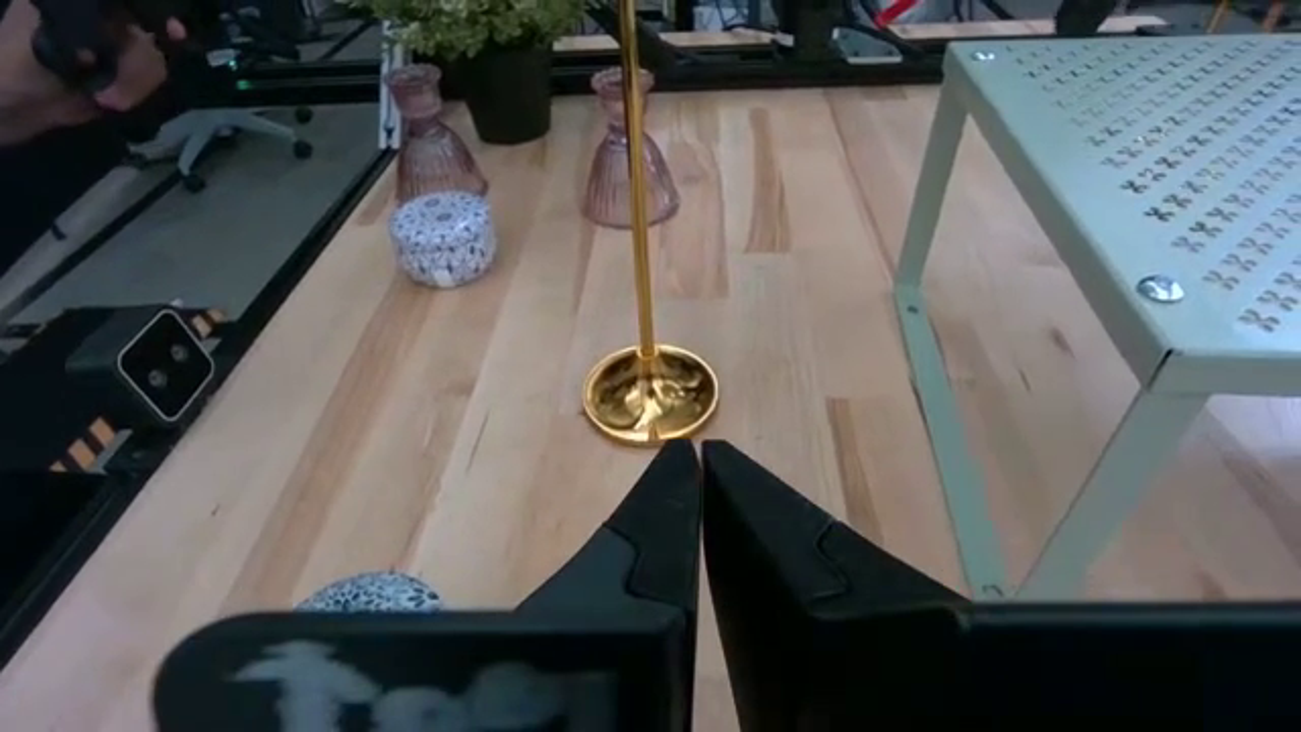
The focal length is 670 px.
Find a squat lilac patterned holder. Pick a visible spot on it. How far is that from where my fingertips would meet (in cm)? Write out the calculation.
Where the fingertips would meet: at (712, 478), depth ≈ 10.9 cm
Squat lilac patterned holder: at (440, 224), depth ≈ 39.0 cm
Forward = object depth - fingertip depth = 39.0 - 10.9 = 28.1 cm
Right of the fingertips ≈ -13.3 cm
Down from the fingertips ≈ -10.1 cm
Distance = sqrt(forward^2 + right^2 + down^2) = sqrt(28.1^2 + (-13.3)^2 + (-10.1)^2) = 32.7 cm
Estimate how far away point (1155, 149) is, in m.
0.21
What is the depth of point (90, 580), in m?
0.27
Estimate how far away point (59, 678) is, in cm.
24.0
